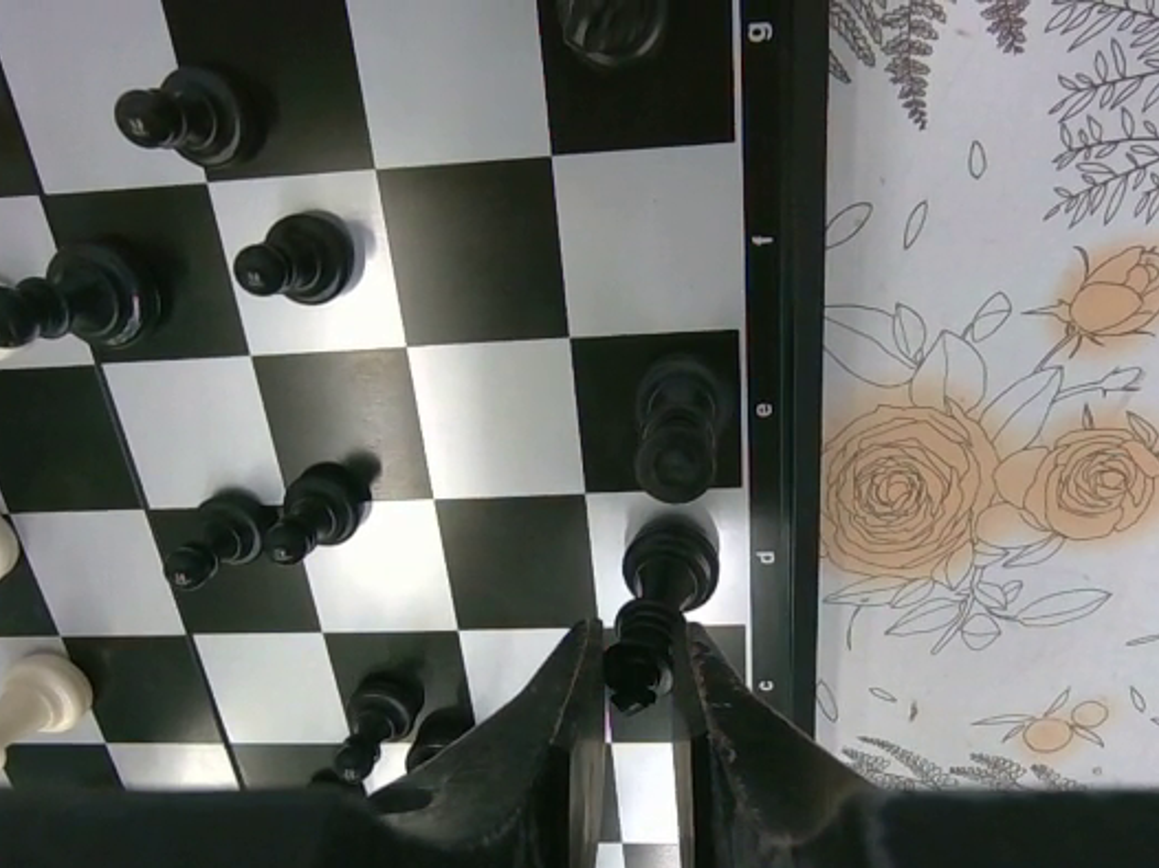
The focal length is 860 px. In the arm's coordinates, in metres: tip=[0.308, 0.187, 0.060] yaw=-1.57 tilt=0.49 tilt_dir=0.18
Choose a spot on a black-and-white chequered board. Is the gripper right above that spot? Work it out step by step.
Black-and-white chequered board: pixel (539, 203)
Going straight down, the gripper lands at: (634, 648)
Error right in the image ~ -0.019 m
Error up in the image ~ 0.072 m
Image right, in the arm's axes = (cos(yaw), sin(yaw)) = (cos(-1.57), sin(-1.57)) = (0.001, -1.000)
Image up, in the arm's axes = (-sin(yaw), cos(yaw)) = (1.000, 0.001)
Move = error right * image right + error up * image up = -0.019 * (0.001, -1.000) + 0.072 * (1.000, 0.001) = (0.072, 0.019) m
Goal = tip + move = (0.308, 0.187) + (0.072, 0.019) = (0.380, 0.206) m
Distance to move = sqrt(0.072**2 + 0.019**2) = 0.074 m
Lined up (within 0.02 m)? 0.074 >= 0.02, so no
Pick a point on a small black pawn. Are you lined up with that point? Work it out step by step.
Small black pawn: pixel (306, 258)
Going straight down, the gripper lands at: (634, 648)
Error right in the image ~ -0.059 m
Error up in the image ~ 0.064 m
Image right, in the arm's axes = (cos(yaw), sin(yaw)) = (cos(-1.57), sin(-1.57)) = (0.001, -1.000)
Image up, in the arm's axes = (-sin(yaw), cos(yaw)) = (1.000, 0.001)
Move = error right * image right + error up * image up = -0.059 * (0.001, -1.000) + 0.064 * (1.000, 0.001) = (0.064, 0.059) m
Goal = tip + move = (0.308, 0.187) + (0.064, 0.059) = (0.372, 0.246) m
Distance to move = sqrt(0.064**2 + 0.059**2) = 0.087 m
Lined up (within 0.02 m)? 0.087 >= 0.02, so no
